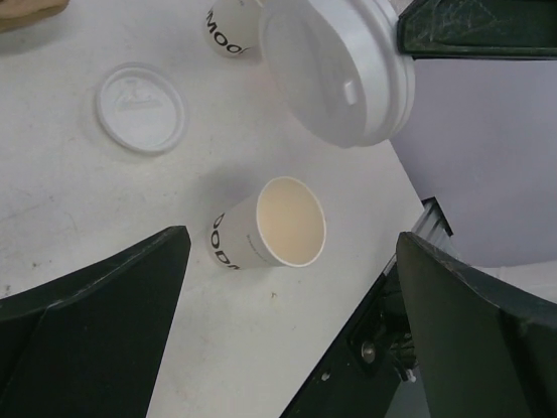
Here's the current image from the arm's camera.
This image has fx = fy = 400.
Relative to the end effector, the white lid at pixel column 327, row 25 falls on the right.
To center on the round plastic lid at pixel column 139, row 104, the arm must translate left.
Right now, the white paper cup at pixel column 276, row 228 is twenty-six centimetres from the gripper tips.
